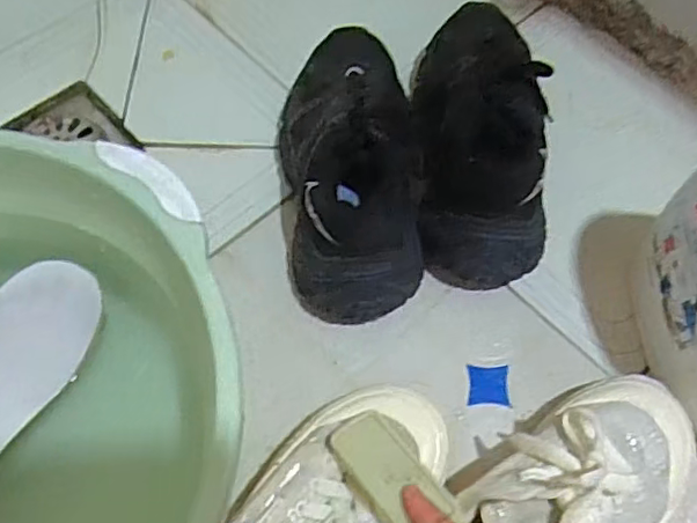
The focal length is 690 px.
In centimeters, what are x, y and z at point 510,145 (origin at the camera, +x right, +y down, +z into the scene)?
(12.1, -8.7, 51.4)

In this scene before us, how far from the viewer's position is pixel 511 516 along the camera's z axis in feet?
1.360

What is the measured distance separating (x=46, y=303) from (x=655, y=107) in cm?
55.6

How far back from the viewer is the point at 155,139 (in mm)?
621

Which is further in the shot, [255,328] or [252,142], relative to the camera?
[252,142]

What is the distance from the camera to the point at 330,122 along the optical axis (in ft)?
1.640

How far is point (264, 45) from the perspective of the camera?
2.185ft

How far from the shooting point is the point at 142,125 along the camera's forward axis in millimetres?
632

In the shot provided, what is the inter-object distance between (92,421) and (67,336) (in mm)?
60

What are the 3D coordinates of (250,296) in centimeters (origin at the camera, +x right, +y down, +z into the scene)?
(-7.8, 2.8, 54.5)

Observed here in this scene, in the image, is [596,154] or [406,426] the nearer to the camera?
[406,426]

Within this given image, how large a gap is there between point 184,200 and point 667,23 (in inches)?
19.80

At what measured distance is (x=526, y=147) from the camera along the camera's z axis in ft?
1.689

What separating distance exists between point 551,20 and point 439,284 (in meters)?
0.319

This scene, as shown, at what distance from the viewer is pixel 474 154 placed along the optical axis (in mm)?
515

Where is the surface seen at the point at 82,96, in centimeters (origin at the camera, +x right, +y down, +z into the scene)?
(-24.9, -15.5, 64.4)

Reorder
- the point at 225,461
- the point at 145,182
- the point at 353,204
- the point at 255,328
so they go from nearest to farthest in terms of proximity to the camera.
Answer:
1. the point at 225,461
2. the point at 145,182
3. the point at 353,204
4. the point at 255,328

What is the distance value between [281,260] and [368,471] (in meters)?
0.199

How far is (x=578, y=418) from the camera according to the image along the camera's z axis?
430 millimetres

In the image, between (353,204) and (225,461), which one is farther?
(353,204)

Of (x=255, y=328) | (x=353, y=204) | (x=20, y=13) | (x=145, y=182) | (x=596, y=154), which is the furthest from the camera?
(x=20, y=13)

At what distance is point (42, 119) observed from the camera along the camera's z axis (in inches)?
24.77

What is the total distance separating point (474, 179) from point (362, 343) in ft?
0.491
